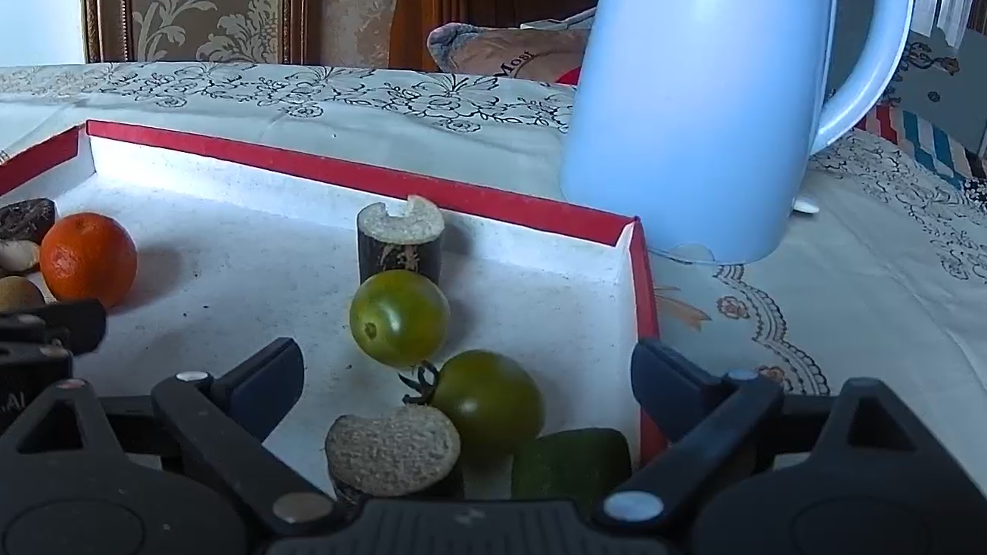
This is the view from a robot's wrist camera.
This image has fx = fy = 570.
Query: If the arm carries something sideways from the green fruit @ <398, 311> to the white electric kettle, which direction does it move across the picture, left or right?
Result: right
Query: If a grayscale depth render shows close things white and distant things black, which would be blacker, the white electric kettle or the green fruit @ <398, 311>?
Result: the white electric kettle
Query: If the white electric kettle's image x-coordinate (increasing rightward) were mistakenly reported using the green fruit @ <398, 311>'s, would the value be too large or too small?
Result: too small
Query: To describe the white electric kettle compared to the green fruit @ <398, 311> in real life, which word is accurate, bigger or smaller?
Result: bigger
Query: If a report wrongly lists one of the white electric kettle or the green fruit @ <398, 311> as the smaller, which one does it list?
Result: the white electric kettle
